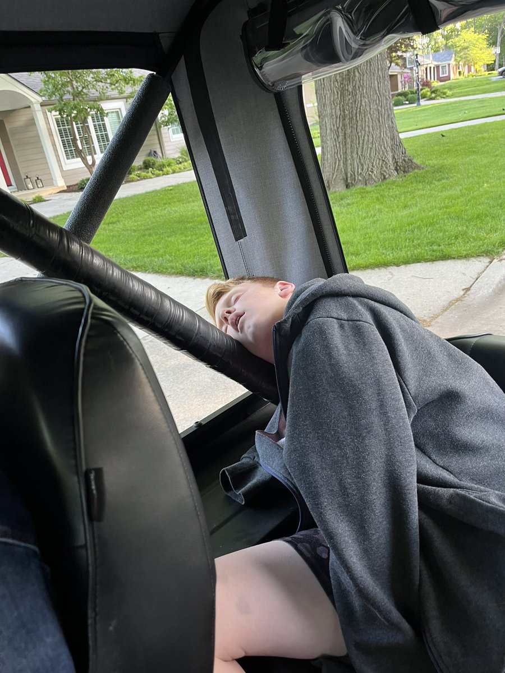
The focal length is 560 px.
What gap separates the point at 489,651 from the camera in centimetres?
99

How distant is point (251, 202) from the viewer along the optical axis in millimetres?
2023

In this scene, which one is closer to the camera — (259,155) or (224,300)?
(224,300)

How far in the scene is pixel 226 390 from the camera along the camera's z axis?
2.23 meters

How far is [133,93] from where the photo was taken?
1722mm

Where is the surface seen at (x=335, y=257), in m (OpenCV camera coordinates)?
(0.33, -0.32, 2.24)

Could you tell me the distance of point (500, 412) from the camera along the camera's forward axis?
129 cm

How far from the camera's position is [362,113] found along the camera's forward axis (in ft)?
10.7

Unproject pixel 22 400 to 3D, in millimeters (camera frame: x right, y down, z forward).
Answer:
(-268, 75, 658)

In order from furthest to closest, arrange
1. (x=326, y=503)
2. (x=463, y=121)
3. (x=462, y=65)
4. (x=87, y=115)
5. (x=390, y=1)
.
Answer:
1. (x=463, y=121)
2. (x=462, y=65)
3. (x=87, y=115)
4. (x=390, y=1)
5. (x=326, y=503)

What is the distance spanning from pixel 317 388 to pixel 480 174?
7.84ft

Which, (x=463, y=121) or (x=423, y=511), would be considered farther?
(x=463, y=121)

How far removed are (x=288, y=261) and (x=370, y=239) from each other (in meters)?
0.83

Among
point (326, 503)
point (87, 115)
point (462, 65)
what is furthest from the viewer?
point (462, 65)

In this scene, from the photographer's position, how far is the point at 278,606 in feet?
3.73

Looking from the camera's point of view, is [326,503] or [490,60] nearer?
[326,503]

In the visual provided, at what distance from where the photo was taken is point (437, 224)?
2908 millimetres

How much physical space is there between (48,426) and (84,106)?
1503 mm

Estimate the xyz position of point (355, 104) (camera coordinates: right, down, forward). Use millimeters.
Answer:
(595, -1344, 3262)

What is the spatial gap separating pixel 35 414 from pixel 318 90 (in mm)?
2964

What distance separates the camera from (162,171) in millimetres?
2105

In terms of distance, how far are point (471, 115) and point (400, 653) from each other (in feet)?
8.78

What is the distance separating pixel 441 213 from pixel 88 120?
1898 millimetres
